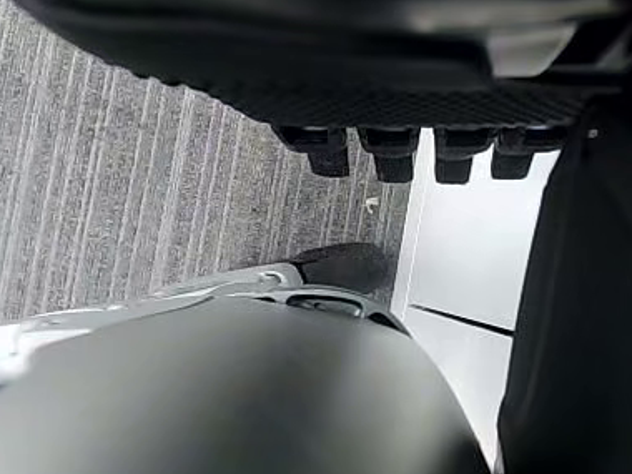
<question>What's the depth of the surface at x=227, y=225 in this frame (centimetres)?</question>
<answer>Around 62.7 centimetres</answer>
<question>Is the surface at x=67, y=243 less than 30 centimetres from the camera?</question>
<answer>Nope</answer>
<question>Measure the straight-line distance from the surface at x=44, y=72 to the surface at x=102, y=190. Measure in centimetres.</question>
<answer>Around 14.3 centimetres</answer>
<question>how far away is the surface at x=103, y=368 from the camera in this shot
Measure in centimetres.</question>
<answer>Around 8.4 centimetres</answer>
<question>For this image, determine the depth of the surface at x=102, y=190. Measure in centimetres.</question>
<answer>Around 62.6 centimetres</answer>
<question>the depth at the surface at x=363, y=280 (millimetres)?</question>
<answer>Around 582 millimetres</answer>
